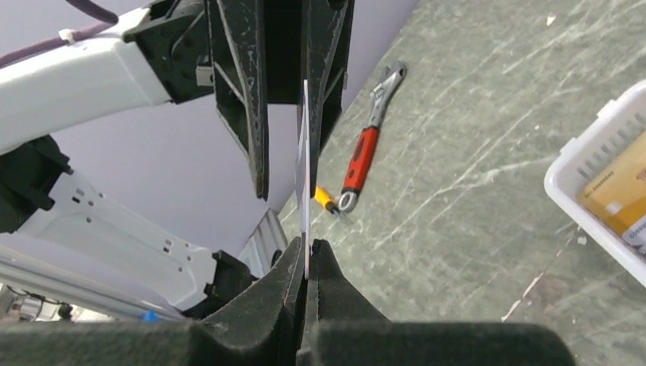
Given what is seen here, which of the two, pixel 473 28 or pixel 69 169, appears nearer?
pixel 69 169

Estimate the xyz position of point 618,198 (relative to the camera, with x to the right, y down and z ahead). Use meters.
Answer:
(0.203, 0.010, 0.294)

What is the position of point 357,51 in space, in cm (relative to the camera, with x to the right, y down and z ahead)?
(6.2, -23.4, 78.1)

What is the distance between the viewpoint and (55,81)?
1.038 feet

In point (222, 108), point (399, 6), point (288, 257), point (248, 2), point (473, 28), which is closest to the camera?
point (288, 257)

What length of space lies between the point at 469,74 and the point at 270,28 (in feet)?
1.269

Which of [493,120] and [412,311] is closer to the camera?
[412,311]

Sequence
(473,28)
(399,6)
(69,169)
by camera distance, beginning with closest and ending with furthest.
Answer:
1. (69,169)
2. (473,28)
3. (399,6)

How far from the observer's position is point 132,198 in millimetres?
775

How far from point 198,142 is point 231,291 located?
0.332 metres

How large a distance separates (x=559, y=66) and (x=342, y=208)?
0.320 meters

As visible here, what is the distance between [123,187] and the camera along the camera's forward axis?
764 millimetres

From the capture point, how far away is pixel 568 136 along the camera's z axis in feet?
1.223

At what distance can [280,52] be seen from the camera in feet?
0.706

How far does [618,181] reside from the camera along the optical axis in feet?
0.981

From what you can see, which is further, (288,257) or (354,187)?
(354,187)

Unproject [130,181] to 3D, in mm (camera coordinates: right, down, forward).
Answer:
(-337, -1, 764)

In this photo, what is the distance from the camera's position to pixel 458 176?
0.463 meters

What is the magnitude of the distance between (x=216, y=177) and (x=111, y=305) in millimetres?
312

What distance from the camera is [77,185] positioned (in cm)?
43.4

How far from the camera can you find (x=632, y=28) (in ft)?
1.214

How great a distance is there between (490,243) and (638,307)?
0.430 ft

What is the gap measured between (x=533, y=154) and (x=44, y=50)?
415 millimetres
